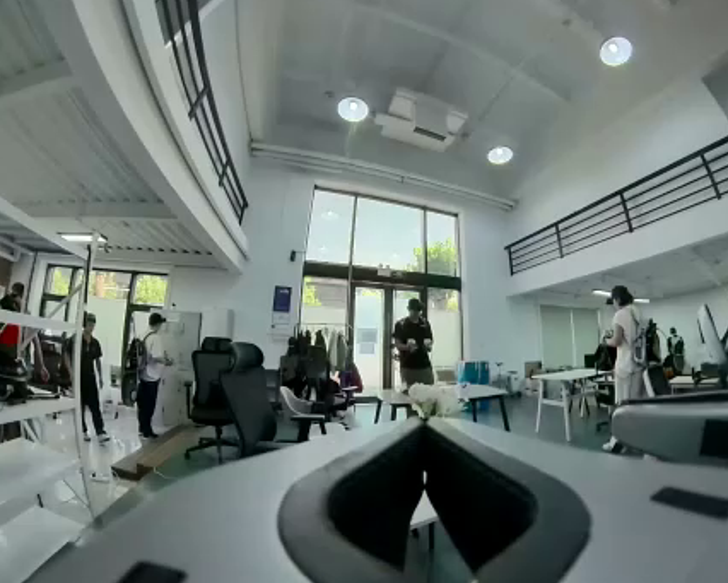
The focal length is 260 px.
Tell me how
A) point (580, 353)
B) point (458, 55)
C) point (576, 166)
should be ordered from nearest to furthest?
point (458, 55)
point (576, 166)
point (580, 353)

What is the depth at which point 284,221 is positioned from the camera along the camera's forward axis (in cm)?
502.8

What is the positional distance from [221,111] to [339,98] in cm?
239.0

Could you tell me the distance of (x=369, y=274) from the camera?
17.488ft

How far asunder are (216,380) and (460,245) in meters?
5.47

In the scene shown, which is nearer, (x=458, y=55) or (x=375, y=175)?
(x=458, y=55)

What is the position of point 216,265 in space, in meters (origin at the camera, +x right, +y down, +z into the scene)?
(-2.698, -0.456, 4.540)

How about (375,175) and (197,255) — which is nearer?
(197,255)

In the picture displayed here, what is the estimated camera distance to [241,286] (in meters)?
4.60

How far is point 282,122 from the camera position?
5172 mm

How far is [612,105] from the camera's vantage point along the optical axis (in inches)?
109.61

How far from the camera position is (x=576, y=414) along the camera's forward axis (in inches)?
127.91

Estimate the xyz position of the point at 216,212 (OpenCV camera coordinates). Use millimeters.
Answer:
(-1843, -949, 3016)

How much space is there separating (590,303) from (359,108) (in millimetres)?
7894

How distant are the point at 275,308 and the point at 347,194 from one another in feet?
9.61

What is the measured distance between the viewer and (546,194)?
465.6 centimetres

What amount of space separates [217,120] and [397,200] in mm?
3989

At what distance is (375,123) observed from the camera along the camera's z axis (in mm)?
4869

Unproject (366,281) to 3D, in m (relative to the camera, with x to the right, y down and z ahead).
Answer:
(0.047, -0.209, 5.288)

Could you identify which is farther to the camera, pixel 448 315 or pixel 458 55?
pixel 448 315

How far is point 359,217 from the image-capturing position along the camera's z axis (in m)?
5.60

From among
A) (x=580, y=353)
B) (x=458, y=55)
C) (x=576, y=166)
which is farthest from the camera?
(x=580, y=353)

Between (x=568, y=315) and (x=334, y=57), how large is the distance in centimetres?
832.7
